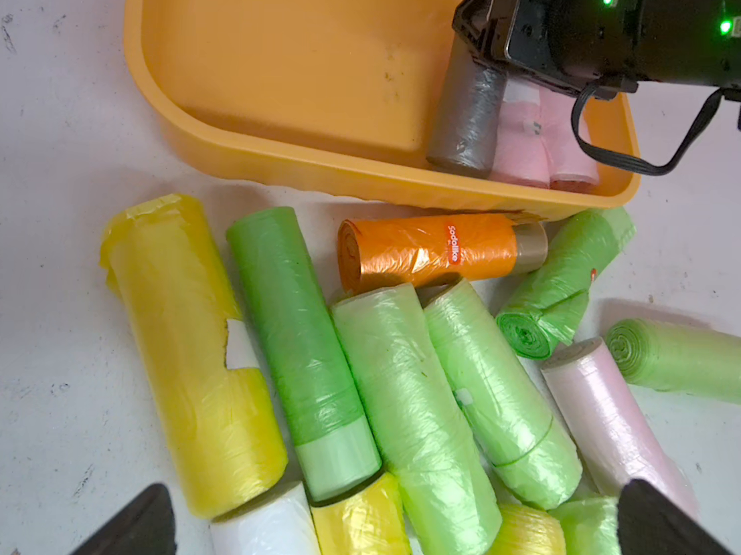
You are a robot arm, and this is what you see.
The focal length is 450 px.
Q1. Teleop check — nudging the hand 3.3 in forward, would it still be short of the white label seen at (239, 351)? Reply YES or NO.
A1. YES.

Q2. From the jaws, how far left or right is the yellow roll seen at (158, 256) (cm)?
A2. left: 11.1

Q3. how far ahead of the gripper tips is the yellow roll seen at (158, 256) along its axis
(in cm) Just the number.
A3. 12.9

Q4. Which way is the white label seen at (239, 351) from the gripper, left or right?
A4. left

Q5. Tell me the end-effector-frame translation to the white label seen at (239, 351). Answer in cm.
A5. left: 7.4 / down: 5.0 / forward: 11.4

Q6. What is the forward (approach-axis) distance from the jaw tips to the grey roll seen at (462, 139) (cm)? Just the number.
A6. 25.9

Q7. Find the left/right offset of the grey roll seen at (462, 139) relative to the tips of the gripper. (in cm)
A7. right: 5.1

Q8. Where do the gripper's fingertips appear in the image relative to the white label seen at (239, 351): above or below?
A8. Below.

